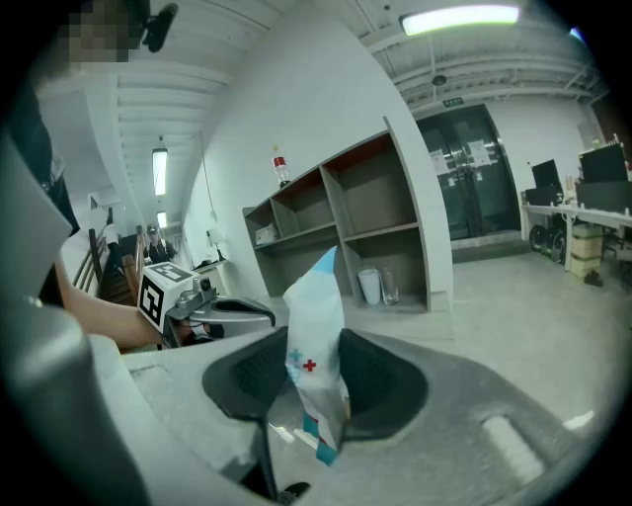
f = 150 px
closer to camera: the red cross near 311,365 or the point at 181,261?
The red cross near 311,365
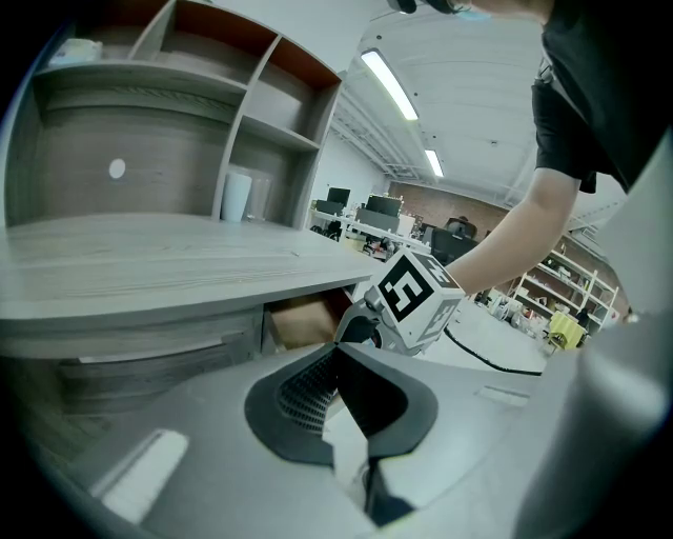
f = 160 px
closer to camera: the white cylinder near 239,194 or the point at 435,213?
The white cylinder near 239,194
